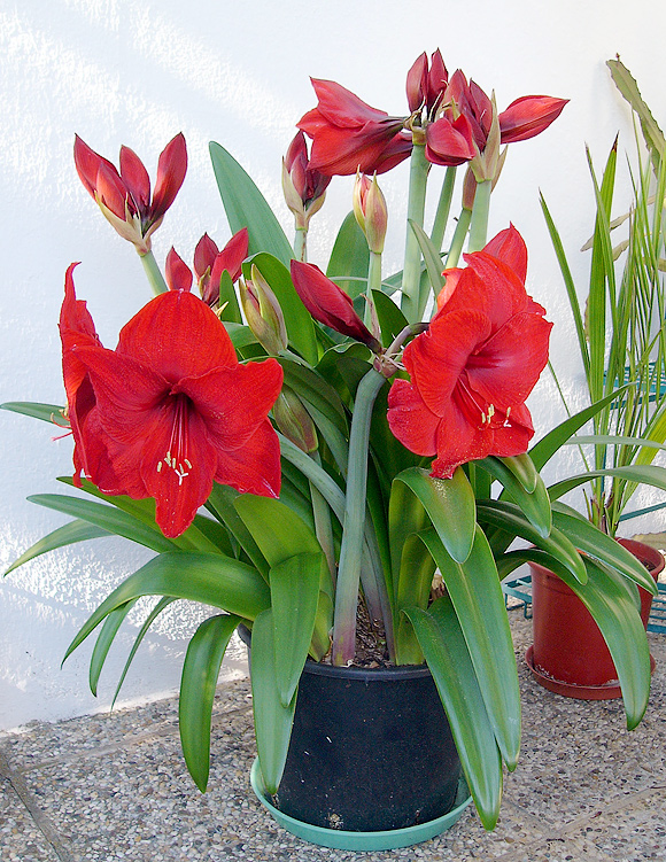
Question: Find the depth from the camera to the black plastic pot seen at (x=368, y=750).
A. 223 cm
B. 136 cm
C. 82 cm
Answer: B

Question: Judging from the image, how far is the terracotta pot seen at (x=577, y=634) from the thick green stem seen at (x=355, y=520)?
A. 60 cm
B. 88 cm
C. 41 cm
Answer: A

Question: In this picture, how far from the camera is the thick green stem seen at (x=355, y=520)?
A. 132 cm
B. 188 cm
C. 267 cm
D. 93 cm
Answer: A

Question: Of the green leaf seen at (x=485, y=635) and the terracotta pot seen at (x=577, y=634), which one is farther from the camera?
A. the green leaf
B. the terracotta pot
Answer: B

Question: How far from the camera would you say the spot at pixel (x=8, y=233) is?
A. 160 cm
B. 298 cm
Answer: A

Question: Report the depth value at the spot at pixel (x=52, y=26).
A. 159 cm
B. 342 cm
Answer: A

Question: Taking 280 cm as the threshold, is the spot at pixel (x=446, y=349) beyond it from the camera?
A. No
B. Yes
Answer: A

